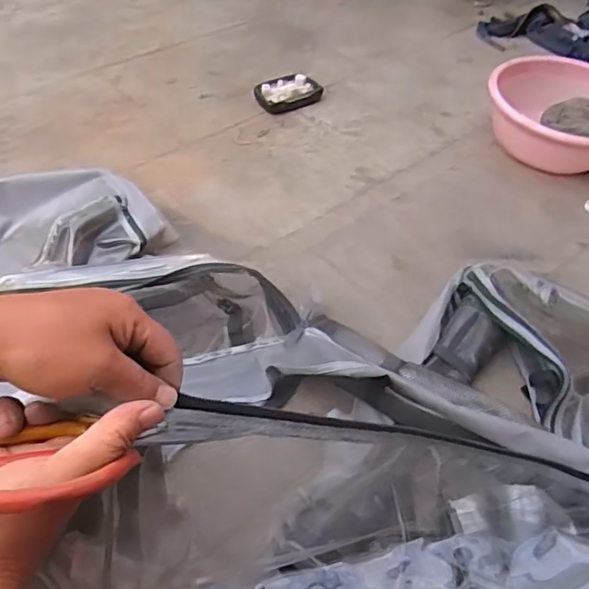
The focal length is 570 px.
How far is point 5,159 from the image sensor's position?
123.1 cm

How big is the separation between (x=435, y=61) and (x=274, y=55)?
0.47m

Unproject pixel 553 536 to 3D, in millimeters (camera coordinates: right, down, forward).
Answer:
(287, 269, 642)

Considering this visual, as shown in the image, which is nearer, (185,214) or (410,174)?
(185,214)

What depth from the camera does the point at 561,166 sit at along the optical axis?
1.35 meters

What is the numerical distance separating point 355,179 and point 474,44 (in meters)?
0.84

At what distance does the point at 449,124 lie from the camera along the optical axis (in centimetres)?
150.7

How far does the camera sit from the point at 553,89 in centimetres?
146.6

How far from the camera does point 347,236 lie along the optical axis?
1.15 m

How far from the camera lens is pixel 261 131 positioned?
1370 mm

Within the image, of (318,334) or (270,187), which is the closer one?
(318,334)

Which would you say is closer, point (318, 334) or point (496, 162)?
point (318, 334)

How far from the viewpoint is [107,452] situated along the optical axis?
0.27 meters

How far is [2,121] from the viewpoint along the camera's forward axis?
49.65 inches

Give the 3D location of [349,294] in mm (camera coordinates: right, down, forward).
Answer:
(99, 1, 1045)

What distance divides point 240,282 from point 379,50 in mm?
1110

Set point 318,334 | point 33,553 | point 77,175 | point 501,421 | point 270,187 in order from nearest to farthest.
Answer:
point 33,553
point 501,421
point 318,334
point 77,175
point 270,187

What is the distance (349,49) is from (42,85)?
848mm

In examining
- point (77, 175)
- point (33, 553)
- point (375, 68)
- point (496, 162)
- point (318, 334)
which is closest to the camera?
point (33, 553)

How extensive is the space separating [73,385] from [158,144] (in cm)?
109.0

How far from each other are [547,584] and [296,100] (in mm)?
1197

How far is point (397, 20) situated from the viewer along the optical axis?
6.040ft

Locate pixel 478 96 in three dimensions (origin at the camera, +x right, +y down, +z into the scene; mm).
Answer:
(486, -526, 1569)
